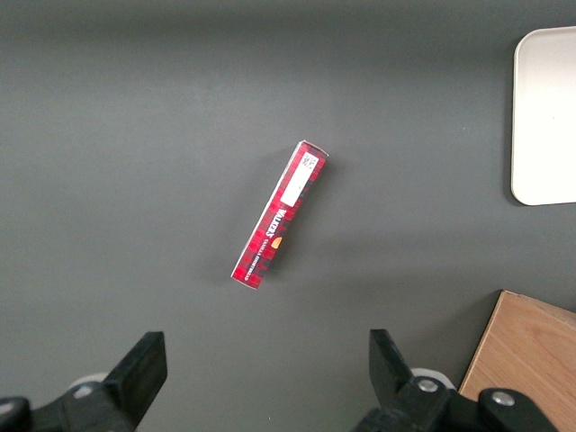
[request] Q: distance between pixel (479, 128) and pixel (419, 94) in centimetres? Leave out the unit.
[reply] 11.0
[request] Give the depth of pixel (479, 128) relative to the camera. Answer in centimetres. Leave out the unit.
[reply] 54.8
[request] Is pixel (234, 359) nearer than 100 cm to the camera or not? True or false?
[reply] true
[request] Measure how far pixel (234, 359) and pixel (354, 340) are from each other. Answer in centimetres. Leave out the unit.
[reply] 20.8
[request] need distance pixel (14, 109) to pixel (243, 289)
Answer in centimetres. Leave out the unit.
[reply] 44.8
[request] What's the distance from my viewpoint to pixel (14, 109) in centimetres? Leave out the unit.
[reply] 53.0
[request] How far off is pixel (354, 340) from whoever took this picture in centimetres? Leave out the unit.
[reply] 59.8
